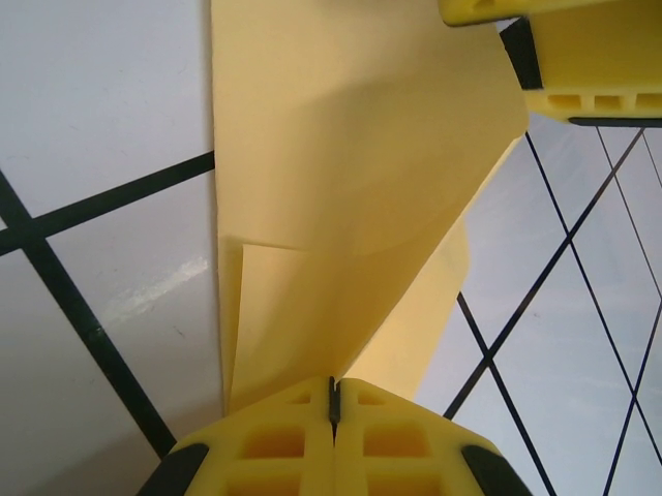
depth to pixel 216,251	92 mm
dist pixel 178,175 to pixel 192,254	18 mm
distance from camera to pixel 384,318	115 mm
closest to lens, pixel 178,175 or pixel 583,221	Pixel 178,175
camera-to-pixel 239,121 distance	100 mm
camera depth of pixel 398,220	125 mm
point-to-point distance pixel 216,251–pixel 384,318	50 mm
